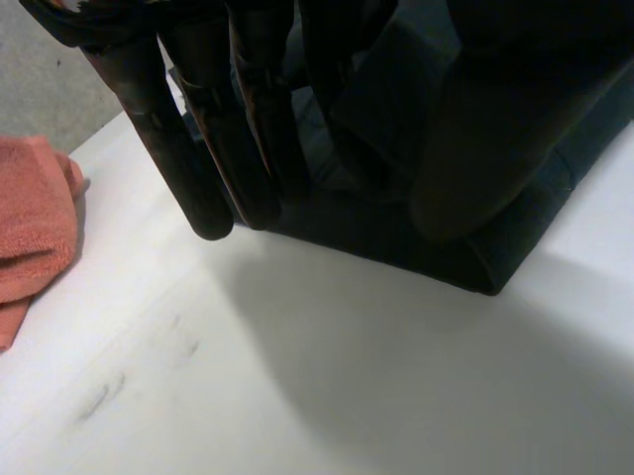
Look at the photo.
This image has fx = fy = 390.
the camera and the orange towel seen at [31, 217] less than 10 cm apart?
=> no
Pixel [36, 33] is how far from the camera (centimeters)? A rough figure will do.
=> Depth: 54 cm.
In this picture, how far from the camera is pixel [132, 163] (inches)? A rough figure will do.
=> Its depth is about 15 in.
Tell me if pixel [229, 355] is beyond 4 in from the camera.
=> yes
